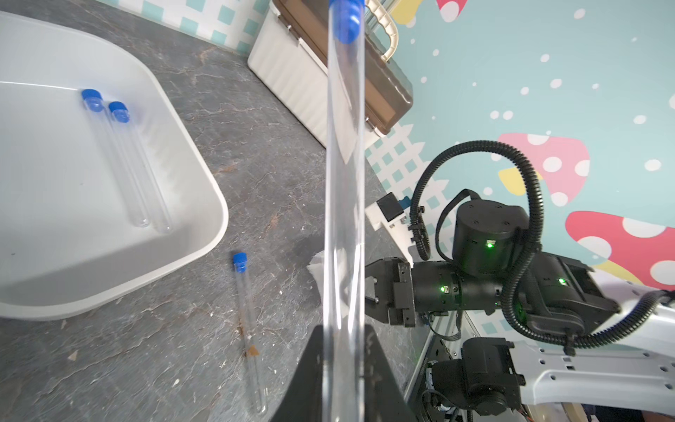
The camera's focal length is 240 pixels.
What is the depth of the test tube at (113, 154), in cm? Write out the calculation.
Real size ≈ 16.0 cm
Edge pixels: (86, 89), (144, 226)
Apparent size = √((144 − 86)² + (226 − 89)²) = 149 px
Depth = focal length × real size ÷ apparent size = 240 × 16.0 ÷ 149 = 25.8 cm
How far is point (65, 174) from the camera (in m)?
0.22
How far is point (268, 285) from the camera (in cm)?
30.9
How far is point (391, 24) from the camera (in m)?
0.49
